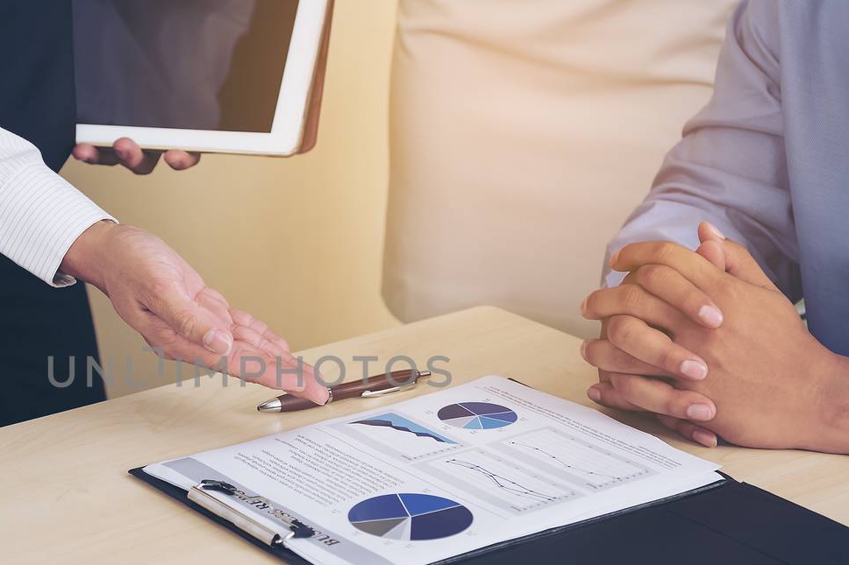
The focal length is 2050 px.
Tip to tip, the paper with blue bar chart near (443, 474) measures about 0.35 m.
The span of the black pen near (349, 391) from edge to edge is 0.01 m.
The z-distance from the camera to the black pen near (349, 391) is 1.40 m.
